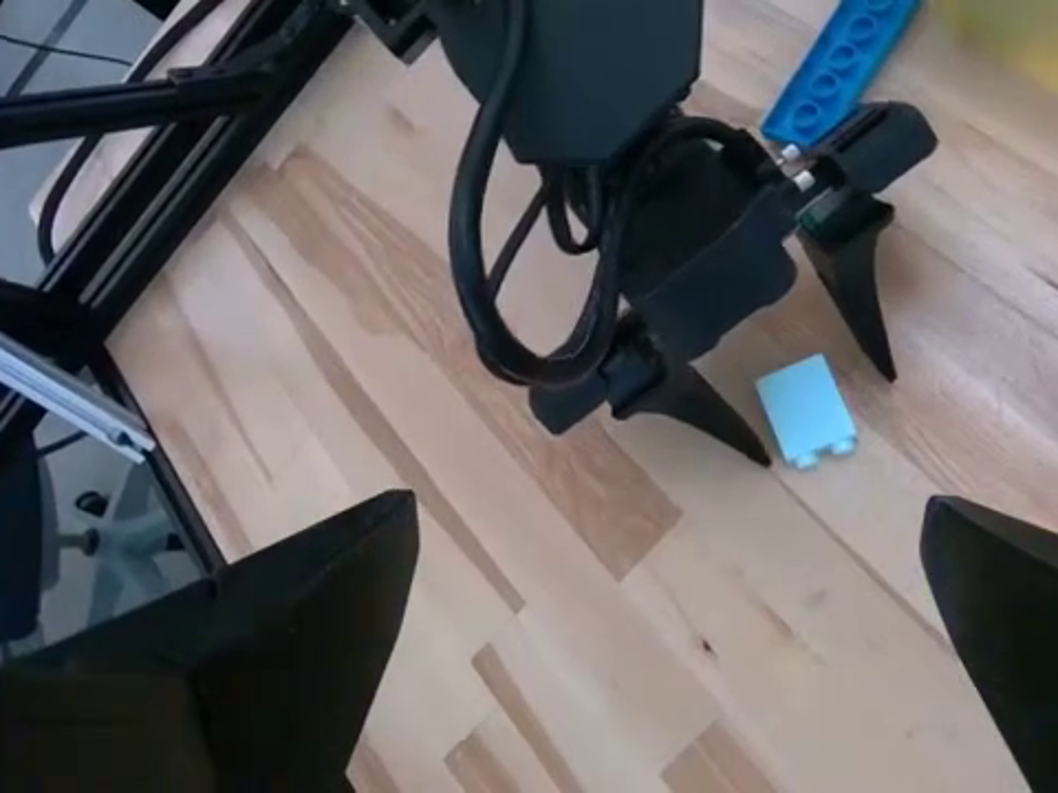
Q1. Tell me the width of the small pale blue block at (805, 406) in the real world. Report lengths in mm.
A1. Looks like 33 mm.

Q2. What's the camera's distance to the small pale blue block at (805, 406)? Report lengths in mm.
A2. 312 mm from the camera.

